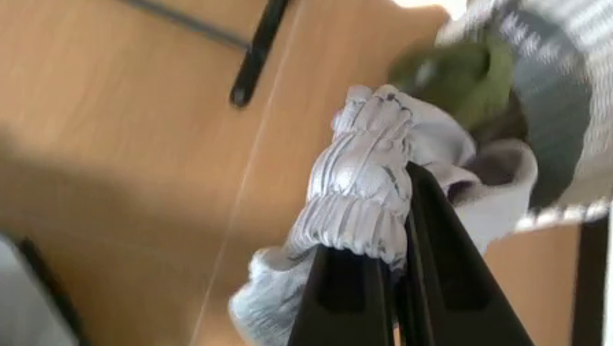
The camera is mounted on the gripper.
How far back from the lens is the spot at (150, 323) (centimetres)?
I'd say 77.4 centimetres.
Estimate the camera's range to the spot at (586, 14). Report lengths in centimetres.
About 71.1 centimetres.
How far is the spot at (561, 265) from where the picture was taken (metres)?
0.996 metres or so.
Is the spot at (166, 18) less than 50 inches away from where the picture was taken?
Yes
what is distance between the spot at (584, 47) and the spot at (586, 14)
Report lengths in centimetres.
Close to 6.2 centimetres.
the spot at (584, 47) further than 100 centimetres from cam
No
